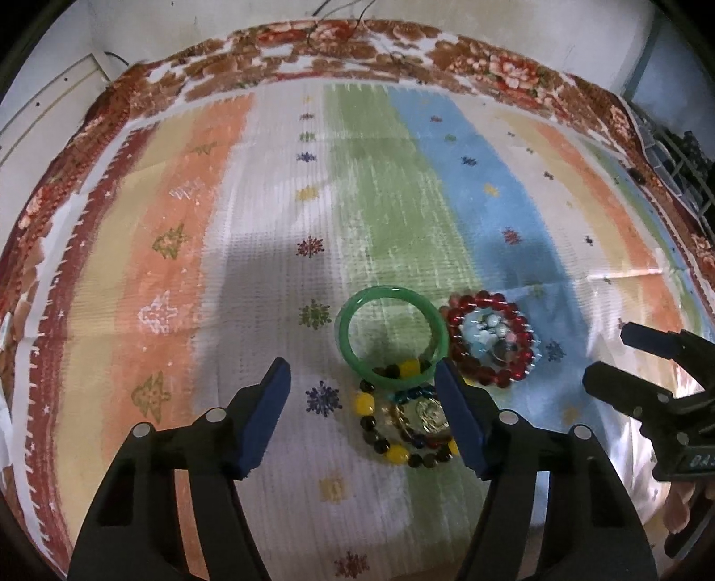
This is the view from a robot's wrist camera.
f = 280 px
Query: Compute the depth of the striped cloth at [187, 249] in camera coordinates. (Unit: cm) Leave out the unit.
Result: 20.0
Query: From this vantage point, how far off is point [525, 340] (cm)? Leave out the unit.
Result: 17.7
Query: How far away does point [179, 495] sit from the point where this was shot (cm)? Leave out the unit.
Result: 11.2
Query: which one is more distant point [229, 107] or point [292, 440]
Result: point [229, 107]
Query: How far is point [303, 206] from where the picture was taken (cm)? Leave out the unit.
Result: 22.9
